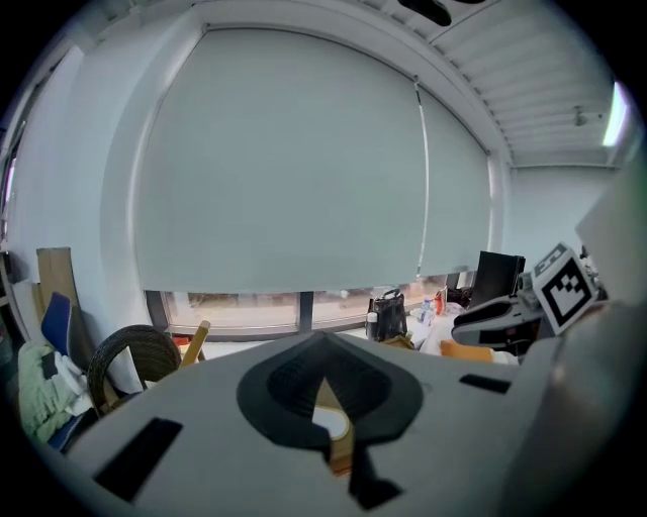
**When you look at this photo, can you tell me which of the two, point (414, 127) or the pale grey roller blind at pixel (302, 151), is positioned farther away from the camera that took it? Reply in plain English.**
Seen from the camera, of point (414, 127) and the pale grey roller blind at pixel (302, 151) the further one is point (414, 127).

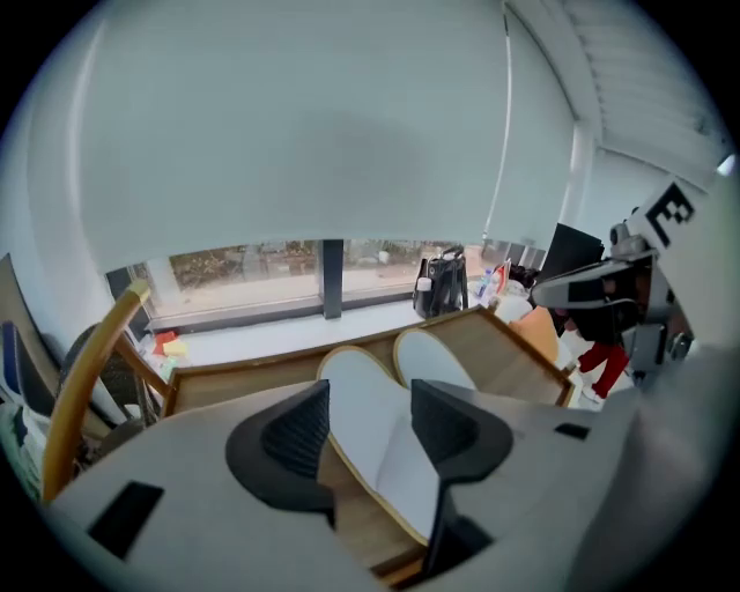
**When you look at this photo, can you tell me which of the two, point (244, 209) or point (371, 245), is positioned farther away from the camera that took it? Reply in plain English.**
Seen from the camera, of point (244, 209) and point (371, 245) the further one is point (371, 245).

